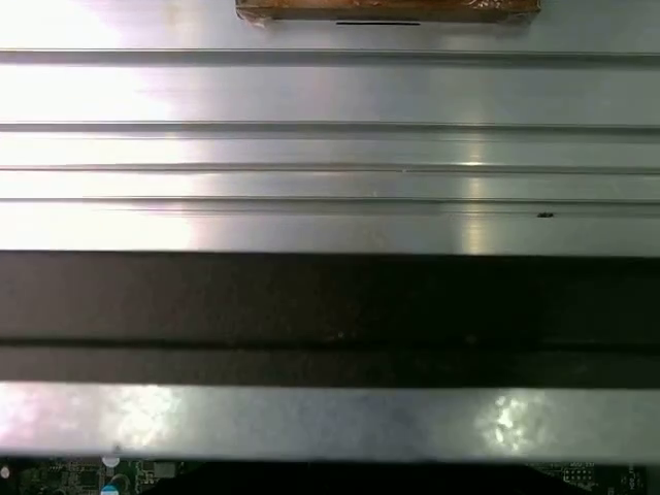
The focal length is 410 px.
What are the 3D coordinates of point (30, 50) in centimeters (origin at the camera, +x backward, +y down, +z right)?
(-21.7, -10.8, -16.0)

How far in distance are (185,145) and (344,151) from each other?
85mm

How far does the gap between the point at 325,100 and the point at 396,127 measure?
4.0 centimetres

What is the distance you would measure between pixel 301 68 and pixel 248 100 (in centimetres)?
3.3

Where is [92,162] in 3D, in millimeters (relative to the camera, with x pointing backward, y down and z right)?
(-217, -48, -126)

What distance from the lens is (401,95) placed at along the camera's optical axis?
0.708 ft

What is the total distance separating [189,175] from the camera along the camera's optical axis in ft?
0.714

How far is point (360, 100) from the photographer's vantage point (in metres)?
0.216

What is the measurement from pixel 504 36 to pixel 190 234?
0.198 m

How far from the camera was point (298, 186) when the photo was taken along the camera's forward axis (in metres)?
0.218

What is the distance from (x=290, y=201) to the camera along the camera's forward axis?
0.716 ft

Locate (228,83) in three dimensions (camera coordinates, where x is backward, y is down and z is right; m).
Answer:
(-0.216, -0.090, -0.053)

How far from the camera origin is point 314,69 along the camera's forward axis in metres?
0.216

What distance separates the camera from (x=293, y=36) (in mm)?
216

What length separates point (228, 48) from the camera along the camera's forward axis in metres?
0.216

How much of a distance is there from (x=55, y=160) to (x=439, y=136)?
0.205 metres

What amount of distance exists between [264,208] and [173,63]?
0.092 meters

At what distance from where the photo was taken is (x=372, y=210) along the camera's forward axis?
0.220 m
